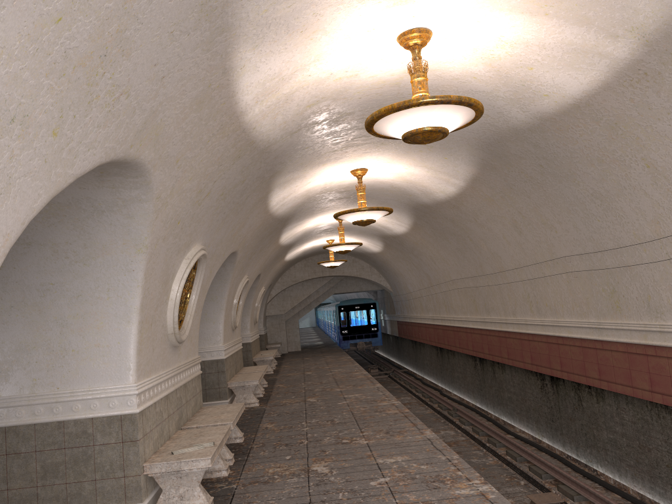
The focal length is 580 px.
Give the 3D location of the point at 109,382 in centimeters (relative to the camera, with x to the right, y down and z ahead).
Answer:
(-204, 117, 523)

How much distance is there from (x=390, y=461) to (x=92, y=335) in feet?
11.3

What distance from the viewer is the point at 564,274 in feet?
28.5

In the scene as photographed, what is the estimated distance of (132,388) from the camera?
5.21m

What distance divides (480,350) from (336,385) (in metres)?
3.43

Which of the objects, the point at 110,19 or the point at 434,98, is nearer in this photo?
the point at 110,19

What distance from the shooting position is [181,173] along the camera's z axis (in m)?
4.93

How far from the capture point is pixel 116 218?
475 cm

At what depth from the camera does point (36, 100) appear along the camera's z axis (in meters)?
2.55

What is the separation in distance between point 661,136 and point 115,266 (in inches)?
198

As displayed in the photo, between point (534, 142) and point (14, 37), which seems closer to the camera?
point (14, 37)

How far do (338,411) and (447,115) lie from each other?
254 inches

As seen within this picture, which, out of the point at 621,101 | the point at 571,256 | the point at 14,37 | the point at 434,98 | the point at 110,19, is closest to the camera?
the point at 14,37

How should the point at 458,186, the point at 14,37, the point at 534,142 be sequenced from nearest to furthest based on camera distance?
the point at 14,37
the point at 534,142
the point at 458,186

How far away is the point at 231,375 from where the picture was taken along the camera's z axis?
12044mm

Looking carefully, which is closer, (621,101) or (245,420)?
(621,101)

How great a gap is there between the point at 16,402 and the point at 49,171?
3142mm

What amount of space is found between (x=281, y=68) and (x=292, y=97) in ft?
2.48

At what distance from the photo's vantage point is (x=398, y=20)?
470cm

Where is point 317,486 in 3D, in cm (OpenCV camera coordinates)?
(-19, 233, 577)

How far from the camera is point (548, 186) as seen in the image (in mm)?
7583

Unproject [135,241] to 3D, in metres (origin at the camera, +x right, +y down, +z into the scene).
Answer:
(-1.71, -0.09, 4.96)

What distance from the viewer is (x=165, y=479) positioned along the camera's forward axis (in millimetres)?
5278
